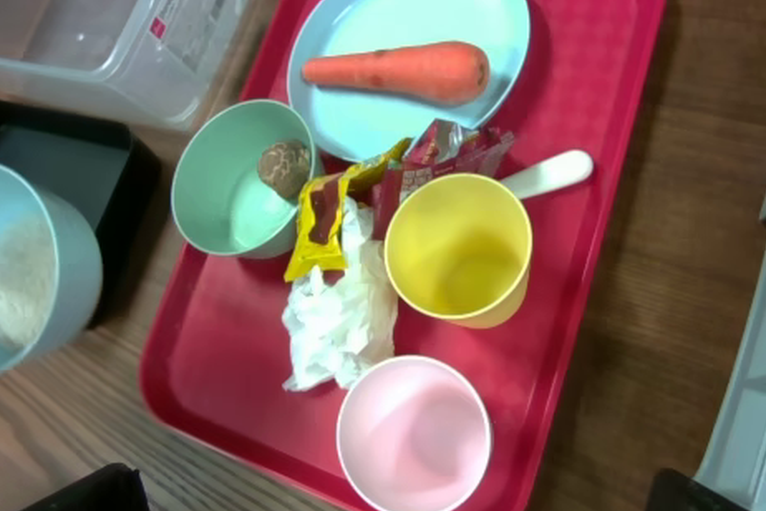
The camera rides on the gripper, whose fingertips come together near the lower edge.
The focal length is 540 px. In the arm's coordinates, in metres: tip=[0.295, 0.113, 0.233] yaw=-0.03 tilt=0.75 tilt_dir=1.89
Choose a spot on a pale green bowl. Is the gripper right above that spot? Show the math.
Pale green bowl: at (234, 219)
Spot straight below the gripper: (513, 458)
Gap right in the image ~ -0.209 m
Gap up in the image ~ 0.179 m
Image right, in the arm's axes = (cos(yaw), sin(yaw)) = (cos(-0.03), sin(-0.03)) = (1.000, -0.030)
Image up, in the arm's axes = (-sin(yaw), cos(yaw)) = (0.030, 1.000)
Move = gap right * image right + gap up * image up = -0.209 * (1.000, -0.030) + 0.179 * (0.030, 1.000) = (-0.204, 0.185) m
Target = tip + move = (0.295, 0.113) + (-0.204, 0.185) = (0.091, 0.298) m
Length of the move = sqrt((-0.204)**2 + 0.185**2) = 0.275 m
Lined up (within 0.02 m)? 0.275 >= 0.02, so no
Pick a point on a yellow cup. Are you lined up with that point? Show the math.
Yellow cup: at (458, 233)
Spot straight below the gripper: (513, 458)
Gap right in the image ~ -0.022 m
Gap up in the image ~ 0.129 m
Image right, in the arm's axes = (cos(yaw), sin(yaw)) = (cos(-0.03), sin(-0.03)) = (1.000, -0.030)
Image up, in the arm's axes = (-sin(yaw), cos(yaw)) = (0.030, 1.000)
Move = gap right * image right + gap up * image up = -0.022 * (1.000, -0.030) + 0.129 * (0.030, 1.000) = (-0.018, 0.130) m
Target = tip + move = (0.295, 0.113) + (-0.018, 0.130) = (0.277, 0.243) m
Length of the move = sqrt((-0.018)**2 + 0.130**2) = 0.131 m
Lined up (within 0.02 m)? 0.131 >= 0.02, so no
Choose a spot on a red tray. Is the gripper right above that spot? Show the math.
Red tray: at (216, 364)
Spot straight below the gripper: (513, 458)
Gap right in the image ~ -0.215 m
Gap up in the image ~ 0.064 m
Image right, in the arm's axes = (cos(yaw), sin(yaw)) = (cos(-0.03), sin(-0.03)) = (1.000, -0.030)
Image up, in the arm's axes = (-sin(yaw), cos(yaw)) = (0.030, 1.000)
Move = gap right * image right + gap up * image up = -0.215 * (1.000, -0.030) + 0.064 * (0.030, 1.000) = (-0.213, 0.070) m
Target = tip + move = (0.295, 0.113) + (-0.213, 0.070) = (0.082, 0.183) m
Length of the move = sqrt((-0.213)**2 + 0.070**2) = 0.224 m
Lined up (within 0.02 m)? 0.224 >= 0.02, so no
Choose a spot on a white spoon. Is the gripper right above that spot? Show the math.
White spoon: at (566, 170)
Spot straight below the gripper: (513, 458)
Gap right in the image ~ 0.043 m
Gap up in the image ~ 0.175 m
Image right, in the arm's axes = (cos(yaw), sin(yaw)) = (cos(-0.03), sin(-0.03)) = (1.000, -0.030)
Image up, in the arm's axes = (-sin(yaw), cos(yaw)) = (0.030, 1.000)
Move = gap right * image right + gap up * image up = 0.043 * (1.000, -0.030) + 0.175 * (0.030, 1.000) = (0.048, 0.174) m
Target = tip + move = (0.295, 0.113) + (0.048, 0.174) = (0.343, 0.287) m
Length of the move = sqrt(0.048**2 + 0.174**2) = 0.180 m
Lined up (within 0.02 m)? 0.180 >= 0.02, so no
